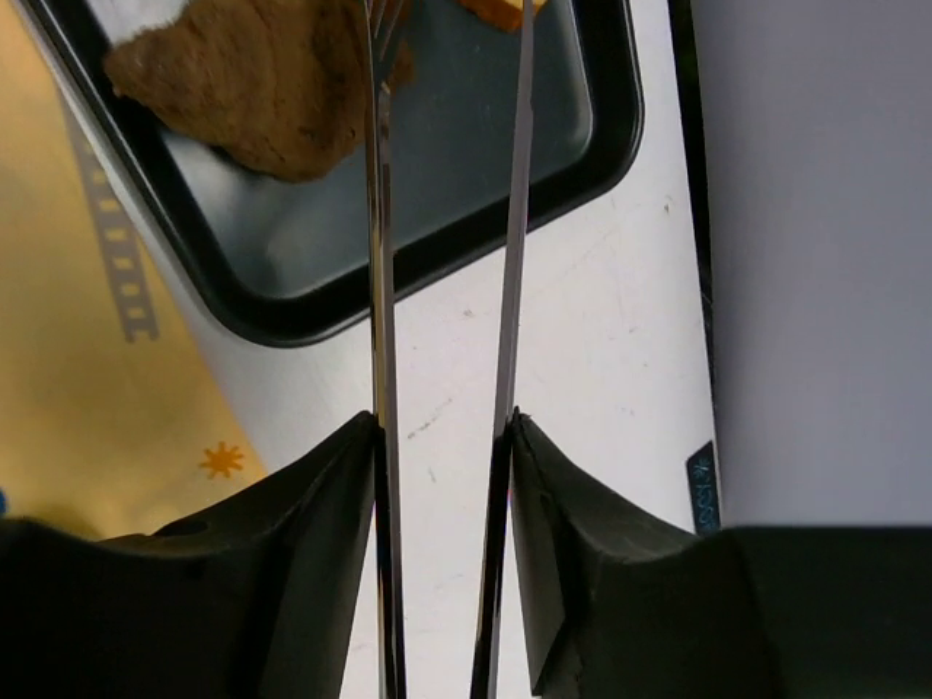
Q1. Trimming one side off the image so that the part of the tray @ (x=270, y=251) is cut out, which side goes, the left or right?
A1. Left

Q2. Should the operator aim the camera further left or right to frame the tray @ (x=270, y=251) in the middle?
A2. Left

